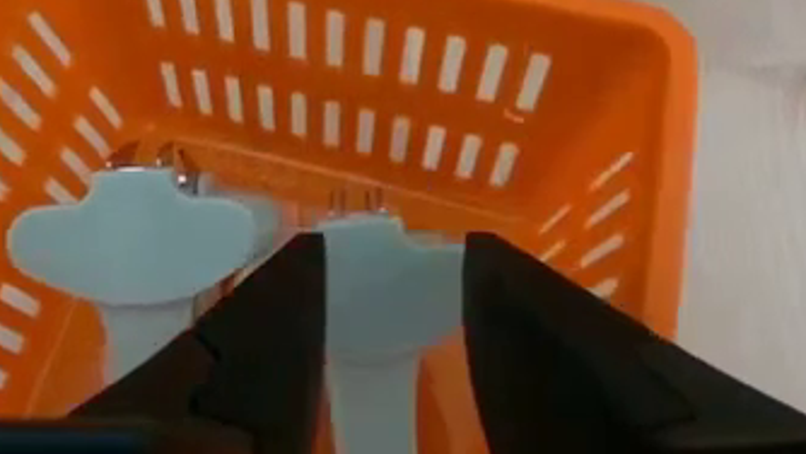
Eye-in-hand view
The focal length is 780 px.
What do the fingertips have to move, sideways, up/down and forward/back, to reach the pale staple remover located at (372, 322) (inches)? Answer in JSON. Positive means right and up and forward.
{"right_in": -0.1, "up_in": -0.3, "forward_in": 0.0}

